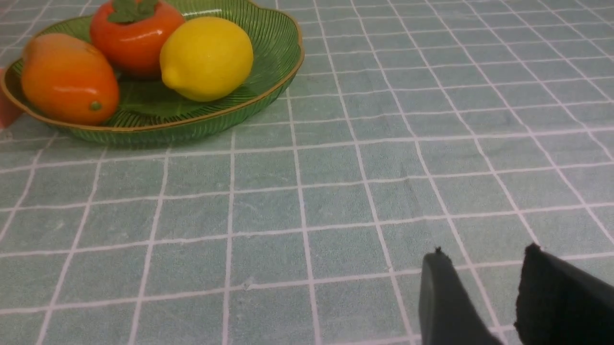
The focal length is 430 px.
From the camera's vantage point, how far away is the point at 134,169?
0.33m

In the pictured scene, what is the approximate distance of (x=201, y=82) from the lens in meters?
0.36

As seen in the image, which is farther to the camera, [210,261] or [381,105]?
[381,105]

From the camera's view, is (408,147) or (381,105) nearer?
(408,147)

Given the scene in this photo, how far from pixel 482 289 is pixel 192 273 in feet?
0.55

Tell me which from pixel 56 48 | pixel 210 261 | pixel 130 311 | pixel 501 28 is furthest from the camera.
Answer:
pixel 501 28

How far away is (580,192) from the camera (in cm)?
30.5

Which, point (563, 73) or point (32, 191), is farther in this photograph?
point (563, 73)

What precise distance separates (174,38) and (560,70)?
36.4 centimetres

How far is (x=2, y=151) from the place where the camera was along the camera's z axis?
341 millimetres

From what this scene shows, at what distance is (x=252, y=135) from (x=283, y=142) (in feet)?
0.09

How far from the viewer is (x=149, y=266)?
0.859 feet

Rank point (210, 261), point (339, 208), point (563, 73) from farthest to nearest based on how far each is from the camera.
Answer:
point (563, 73), point (339, 208), point (210, 261)

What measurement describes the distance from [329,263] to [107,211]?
0.508 ft

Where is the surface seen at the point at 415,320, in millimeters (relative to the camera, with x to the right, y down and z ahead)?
(53, 75, 234)

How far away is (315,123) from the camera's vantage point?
369 mm

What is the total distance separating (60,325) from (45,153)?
0.16 meters

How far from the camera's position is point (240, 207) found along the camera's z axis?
297 millimetres

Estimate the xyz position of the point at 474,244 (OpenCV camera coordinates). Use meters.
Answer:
(0.099, 0.040, 0.273)

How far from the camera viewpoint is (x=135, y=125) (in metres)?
0.37

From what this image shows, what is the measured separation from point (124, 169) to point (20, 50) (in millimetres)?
266

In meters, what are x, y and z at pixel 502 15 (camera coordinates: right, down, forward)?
(0.226, -0.201, 0.531)

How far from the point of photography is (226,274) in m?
0.26
